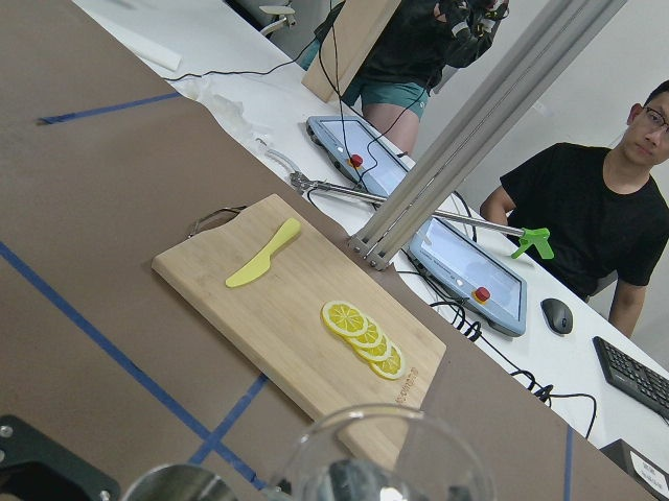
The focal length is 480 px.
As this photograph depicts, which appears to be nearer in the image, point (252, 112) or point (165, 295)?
point (165, 295)

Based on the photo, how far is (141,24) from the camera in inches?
42.88

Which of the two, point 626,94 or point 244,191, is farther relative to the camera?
point 626,94

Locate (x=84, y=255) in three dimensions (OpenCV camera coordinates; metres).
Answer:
(-0.254, 0.006, 0.487)

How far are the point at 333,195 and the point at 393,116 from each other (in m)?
0.629

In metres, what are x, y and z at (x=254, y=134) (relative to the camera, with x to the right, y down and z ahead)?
(-0.169, -0.239, 1.005)

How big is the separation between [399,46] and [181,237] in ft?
3.886

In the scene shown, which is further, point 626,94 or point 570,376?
point 626,94

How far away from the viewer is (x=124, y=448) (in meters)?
0.388

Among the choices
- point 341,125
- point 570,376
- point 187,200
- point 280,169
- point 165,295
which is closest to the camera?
point 165,295

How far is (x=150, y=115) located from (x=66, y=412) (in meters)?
0.455

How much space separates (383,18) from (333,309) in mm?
910

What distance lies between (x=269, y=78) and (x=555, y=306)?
91.6 cm

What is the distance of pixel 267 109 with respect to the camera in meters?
1.129

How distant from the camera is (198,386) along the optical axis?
457mm

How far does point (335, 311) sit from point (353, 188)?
540mm

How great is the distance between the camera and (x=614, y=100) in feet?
7.167

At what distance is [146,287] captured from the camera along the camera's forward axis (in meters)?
0.500

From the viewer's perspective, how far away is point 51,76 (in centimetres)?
64.2

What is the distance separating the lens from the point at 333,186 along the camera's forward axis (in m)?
0.997

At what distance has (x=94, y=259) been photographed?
0.491m

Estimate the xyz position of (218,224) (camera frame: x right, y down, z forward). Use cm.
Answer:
(-14.9, -3.1, 61.5)

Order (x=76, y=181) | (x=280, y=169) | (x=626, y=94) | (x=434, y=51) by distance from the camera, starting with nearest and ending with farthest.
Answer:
(x=76, y=181), (x=280, y=169), (x=434, y=51), (x=626, y=94)
